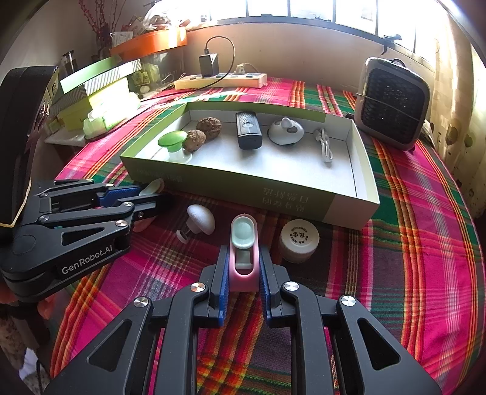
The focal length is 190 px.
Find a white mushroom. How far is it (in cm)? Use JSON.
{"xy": [200, 221], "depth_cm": 12.7}
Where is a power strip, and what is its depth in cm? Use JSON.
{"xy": [248, 80], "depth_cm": 37.7}
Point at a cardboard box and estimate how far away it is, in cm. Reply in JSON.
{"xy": [313, 191], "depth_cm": 12.1}
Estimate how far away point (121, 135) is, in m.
0.283
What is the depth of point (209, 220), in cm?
13.0
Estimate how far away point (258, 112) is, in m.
0.232
